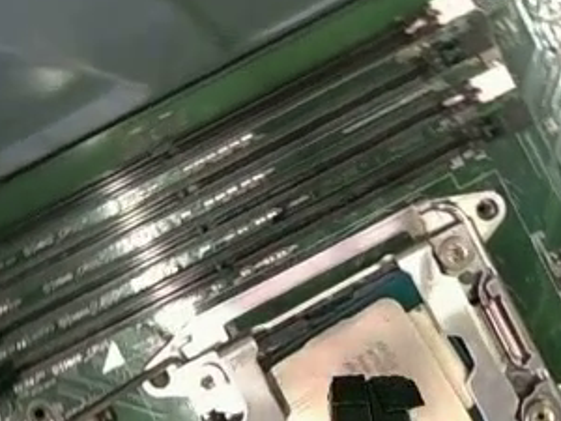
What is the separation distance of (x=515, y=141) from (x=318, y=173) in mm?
51

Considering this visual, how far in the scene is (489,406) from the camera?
0.187 m

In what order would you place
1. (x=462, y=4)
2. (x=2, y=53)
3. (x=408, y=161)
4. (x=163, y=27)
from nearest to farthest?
(x=2, y=53), (x=163, y=27), (x=462, y=4), (x=408, y=161)

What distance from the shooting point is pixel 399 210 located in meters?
0.189

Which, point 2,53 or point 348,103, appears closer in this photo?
point 2,53

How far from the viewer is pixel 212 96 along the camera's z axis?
0.188 meters

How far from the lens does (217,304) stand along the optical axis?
194 mm

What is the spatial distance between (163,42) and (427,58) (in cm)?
7.3

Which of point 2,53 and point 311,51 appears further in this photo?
point 311,51

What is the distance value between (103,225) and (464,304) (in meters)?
0.093

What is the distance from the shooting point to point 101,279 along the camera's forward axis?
0.194m

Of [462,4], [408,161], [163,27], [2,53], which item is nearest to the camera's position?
[2,53]

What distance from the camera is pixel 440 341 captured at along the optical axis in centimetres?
18.7

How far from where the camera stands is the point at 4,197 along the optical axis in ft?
0.636

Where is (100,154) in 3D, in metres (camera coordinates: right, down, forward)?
(-0.046, -0.015, 0.191)

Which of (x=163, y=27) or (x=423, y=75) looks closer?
(x=163, y=27)

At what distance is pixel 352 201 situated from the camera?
18.9 centimetres

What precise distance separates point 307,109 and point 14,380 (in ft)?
0.331

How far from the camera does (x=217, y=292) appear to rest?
0.194 metres

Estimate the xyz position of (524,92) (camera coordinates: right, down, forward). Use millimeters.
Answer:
(63, -30, 186)

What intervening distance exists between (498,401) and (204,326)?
0.076 meters

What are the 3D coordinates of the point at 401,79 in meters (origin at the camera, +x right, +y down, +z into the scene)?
(0.030, -0.033, 0.183)

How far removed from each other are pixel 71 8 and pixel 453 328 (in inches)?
4.98
